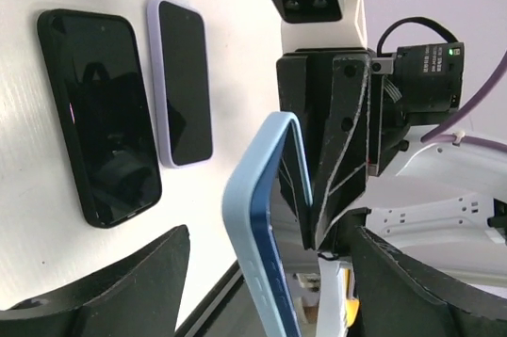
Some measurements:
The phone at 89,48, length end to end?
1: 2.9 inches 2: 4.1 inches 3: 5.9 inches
3
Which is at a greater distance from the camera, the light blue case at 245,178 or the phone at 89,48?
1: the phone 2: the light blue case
1
